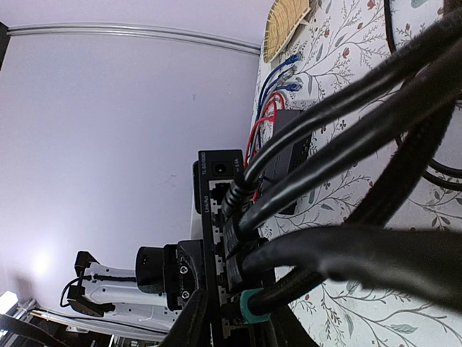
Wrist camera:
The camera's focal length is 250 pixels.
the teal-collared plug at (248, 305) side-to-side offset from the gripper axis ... Right 3 millimeters
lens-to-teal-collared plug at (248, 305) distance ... 66 millimeters
